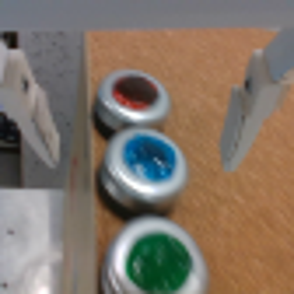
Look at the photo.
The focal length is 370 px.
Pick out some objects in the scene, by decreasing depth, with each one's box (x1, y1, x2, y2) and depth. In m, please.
blue and silver button: [102, 130, 189, 210], 0.273 m
green and silver button: [102, 217, 206, 294], 0.234 m

